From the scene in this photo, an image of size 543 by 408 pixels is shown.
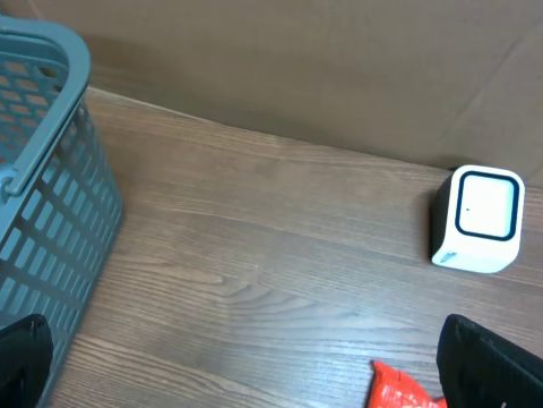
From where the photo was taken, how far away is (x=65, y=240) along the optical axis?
368 millimetres

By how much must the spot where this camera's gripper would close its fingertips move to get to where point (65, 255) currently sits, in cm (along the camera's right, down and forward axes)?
(-21.3, 2.1, 28.1)

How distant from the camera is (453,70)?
0.458 m

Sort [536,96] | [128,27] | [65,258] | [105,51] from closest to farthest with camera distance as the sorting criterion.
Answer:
[65,258]
[536,96]
[128,27]
[105,51]

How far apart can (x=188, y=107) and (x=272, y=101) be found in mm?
163

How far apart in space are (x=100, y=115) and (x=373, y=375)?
1.947 feet

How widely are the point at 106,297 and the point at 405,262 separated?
0.423 metres

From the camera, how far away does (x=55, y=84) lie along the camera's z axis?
374 mm

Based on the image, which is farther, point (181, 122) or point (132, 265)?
point (181, 122)

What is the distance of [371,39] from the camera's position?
0.447 m

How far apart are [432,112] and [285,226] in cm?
25.7

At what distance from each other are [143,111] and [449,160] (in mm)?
517

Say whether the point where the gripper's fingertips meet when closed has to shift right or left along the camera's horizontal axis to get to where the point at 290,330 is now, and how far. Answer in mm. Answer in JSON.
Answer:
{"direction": "right", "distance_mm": 33}

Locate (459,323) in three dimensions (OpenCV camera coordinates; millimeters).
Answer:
(43, 27, 87)

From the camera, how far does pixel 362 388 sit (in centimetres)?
46.2

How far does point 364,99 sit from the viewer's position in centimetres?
53.3

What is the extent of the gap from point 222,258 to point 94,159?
22.5 centimetres

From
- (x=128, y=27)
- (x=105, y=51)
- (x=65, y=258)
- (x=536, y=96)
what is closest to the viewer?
(x=65, y=258)

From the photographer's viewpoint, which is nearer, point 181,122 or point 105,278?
point 105,278

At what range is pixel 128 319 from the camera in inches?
18.87

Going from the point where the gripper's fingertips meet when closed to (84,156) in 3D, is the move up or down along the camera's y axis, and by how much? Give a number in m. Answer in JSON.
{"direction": "up", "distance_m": 0.083}

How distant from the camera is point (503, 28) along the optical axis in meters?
0.401

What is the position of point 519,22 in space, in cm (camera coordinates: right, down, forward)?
(25.0, -18.4, 39.2)

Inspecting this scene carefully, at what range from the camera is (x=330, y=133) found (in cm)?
61.4

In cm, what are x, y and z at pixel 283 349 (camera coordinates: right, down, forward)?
(1.5, 18.8, 47.6)

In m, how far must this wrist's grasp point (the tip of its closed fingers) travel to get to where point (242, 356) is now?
0.409

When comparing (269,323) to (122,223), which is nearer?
(269,323)
